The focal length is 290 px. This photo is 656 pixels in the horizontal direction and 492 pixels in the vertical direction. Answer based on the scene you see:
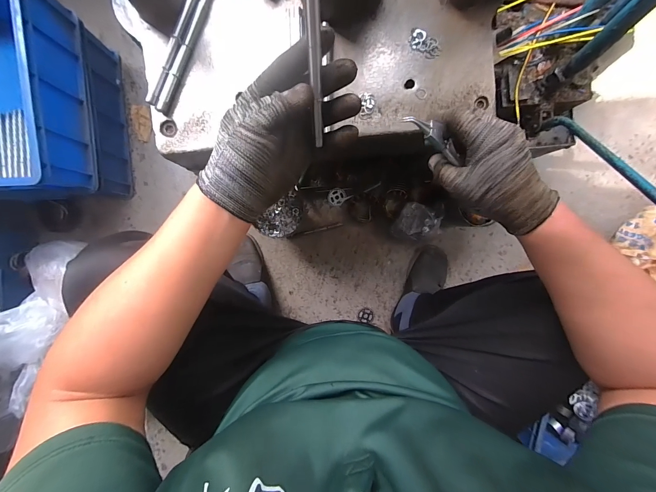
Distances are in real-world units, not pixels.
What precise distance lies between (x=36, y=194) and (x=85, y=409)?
2.426 feet

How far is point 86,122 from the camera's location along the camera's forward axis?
0.644 metres

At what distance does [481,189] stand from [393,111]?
0.169 meters

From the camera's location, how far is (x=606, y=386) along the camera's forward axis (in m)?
0.325

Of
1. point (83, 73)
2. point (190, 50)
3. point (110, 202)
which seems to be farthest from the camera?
point (110, 202)

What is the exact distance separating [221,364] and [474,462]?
33.7 centimetres

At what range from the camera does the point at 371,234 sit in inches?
32.96

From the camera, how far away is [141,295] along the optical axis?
275 mm

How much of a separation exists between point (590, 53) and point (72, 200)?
108.0 cm

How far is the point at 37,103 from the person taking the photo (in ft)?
1.751

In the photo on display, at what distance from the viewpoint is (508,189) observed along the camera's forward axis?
0.298m

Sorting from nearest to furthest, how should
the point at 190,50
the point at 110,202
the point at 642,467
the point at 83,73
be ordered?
the point at 642,467 → the point at 190,50 → the point at 83,73 → the point at 110,202

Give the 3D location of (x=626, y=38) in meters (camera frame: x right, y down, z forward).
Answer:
(0.857, -0.596, 0.846)

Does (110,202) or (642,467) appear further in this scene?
(110,202)

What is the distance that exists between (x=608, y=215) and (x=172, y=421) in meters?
1.197

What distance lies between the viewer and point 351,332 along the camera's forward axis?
0.442 m

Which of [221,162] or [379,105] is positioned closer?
[221,162]

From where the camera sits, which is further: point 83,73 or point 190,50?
point 83,73

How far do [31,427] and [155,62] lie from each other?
419mm

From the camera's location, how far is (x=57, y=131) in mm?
570

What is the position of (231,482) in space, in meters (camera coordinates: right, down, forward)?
(-0.076, 0.187, 0.233)

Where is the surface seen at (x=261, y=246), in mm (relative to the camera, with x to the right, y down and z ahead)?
(-187, 1, 829)

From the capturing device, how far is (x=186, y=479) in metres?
0.242
